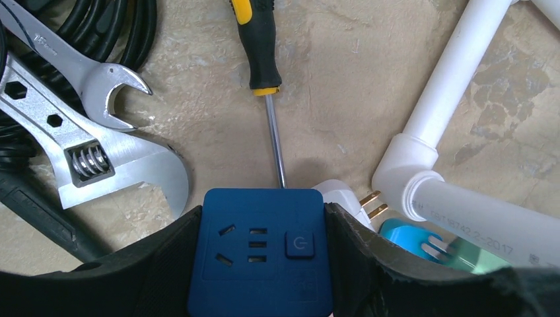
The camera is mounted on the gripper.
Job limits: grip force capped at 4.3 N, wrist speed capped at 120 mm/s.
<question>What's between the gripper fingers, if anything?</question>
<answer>A dark blue socket cube</answer>
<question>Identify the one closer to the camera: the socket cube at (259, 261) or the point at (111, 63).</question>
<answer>The socket cube at (259, 261).</answer>
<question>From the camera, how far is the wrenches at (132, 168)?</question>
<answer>16.0cm.</answer>
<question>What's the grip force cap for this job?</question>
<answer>The grip force is capped at 4.3 N.</answer>
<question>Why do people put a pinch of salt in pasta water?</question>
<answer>To season the pasta</answer>
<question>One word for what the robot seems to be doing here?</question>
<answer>Holding</answer>
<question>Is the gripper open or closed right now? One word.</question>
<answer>Closed</answer>
